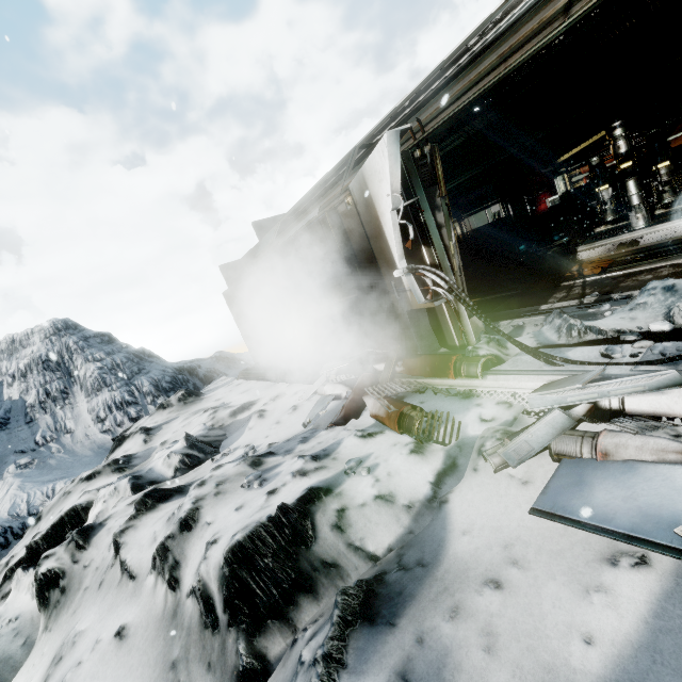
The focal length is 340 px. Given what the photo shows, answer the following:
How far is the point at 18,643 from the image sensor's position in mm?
3896

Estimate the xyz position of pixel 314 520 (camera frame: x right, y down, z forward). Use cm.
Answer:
(-22, 148, 281)

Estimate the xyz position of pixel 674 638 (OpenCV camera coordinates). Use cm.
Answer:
(140, 126, 144)

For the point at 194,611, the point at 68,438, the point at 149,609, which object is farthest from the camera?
the point at 68,438

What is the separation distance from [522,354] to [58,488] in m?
10.9

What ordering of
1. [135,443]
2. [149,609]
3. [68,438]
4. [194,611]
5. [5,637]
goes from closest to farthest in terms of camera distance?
[194,611] → [149,609] → [5,637] → [135,443] → [68,438]

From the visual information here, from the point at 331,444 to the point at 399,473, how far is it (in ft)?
3.36

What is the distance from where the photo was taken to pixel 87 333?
45.6ft

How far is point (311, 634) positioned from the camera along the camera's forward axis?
83.5 inches

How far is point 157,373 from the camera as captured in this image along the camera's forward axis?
1326 cm

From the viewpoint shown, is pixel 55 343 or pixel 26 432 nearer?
pixel 26 432

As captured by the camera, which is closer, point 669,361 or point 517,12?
point 669,361

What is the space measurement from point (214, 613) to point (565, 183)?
492 inches

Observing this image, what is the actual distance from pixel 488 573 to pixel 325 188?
303 inches

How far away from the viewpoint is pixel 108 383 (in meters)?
12.2

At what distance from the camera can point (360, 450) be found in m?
3.56

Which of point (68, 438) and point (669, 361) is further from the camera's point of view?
point (68, 438)

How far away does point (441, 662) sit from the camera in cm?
166

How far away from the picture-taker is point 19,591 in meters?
4.38

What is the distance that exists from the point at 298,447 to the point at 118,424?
10.1 metres

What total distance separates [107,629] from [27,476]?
9405mm

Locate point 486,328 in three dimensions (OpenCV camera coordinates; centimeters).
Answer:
(225, -19, 527)

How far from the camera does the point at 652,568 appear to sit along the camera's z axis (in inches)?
66.3
